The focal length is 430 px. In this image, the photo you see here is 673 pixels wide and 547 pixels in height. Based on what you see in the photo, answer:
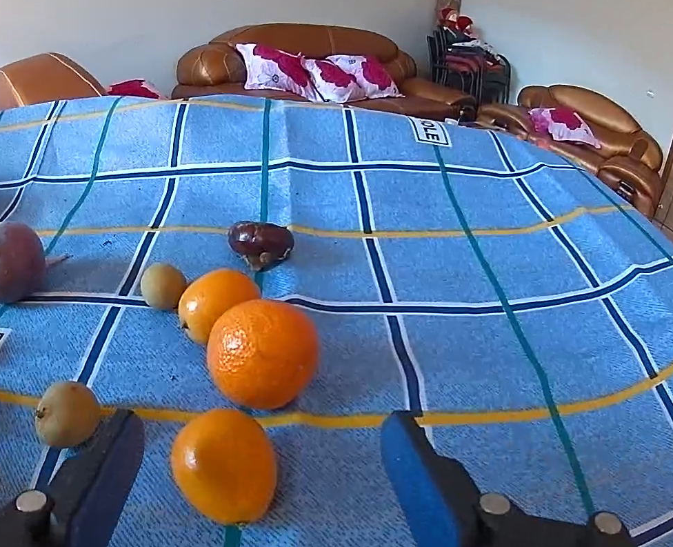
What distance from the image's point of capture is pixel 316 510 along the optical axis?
0.440 ft

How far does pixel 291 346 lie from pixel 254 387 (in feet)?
0.069

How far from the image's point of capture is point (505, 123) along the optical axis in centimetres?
284.8

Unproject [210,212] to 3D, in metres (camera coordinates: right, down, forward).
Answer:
(-0.092, -0.046, 0.301)

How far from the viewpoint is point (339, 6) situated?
2.898m

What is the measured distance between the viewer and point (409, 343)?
21.6 centimetres

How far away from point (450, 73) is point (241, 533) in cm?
393.8

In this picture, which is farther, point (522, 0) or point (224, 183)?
point (522, 0)

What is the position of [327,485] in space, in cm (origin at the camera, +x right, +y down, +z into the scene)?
(-0.1, 7.8, 14.4)

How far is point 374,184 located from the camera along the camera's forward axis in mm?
333

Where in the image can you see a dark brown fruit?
(260, 242)

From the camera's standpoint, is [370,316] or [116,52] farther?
[116,52]

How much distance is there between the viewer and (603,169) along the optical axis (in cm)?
236.3

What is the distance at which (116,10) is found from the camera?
6.144ft

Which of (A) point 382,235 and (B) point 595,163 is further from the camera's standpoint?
(B) point 595,163

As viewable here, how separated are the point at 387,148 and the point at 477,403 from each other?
24.2 cm

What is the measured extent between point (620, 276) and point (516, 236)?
88 millimetres

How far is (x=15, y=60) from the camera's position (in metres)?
1.598
